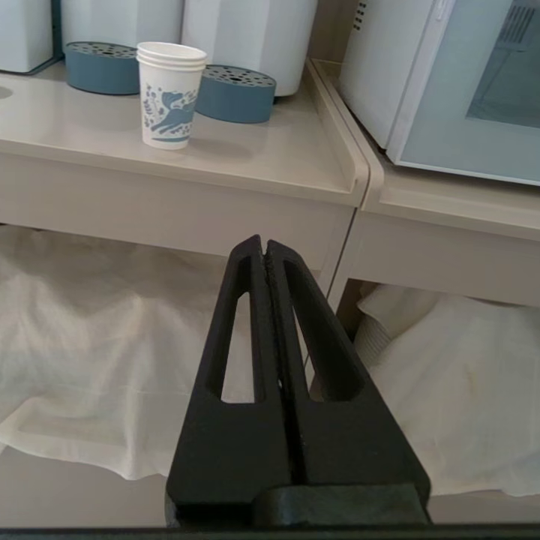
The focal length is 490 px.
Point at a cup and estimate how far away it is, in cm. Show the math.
Position in the image: (170, 95)
Endpoints: (151, 146), (174, 43)
Size in the image = √((174 - 151)² + (146 - 43)²) = 106 px
Physical size ≈ 11.4 cm
Distance = focal length × physical size / size in the image = 490 × 11.4 / 106 = 52.7 cm
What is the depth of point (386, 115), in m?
0.623
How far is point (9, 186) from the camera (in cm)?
54.0
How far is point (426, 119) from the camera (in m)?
0.556
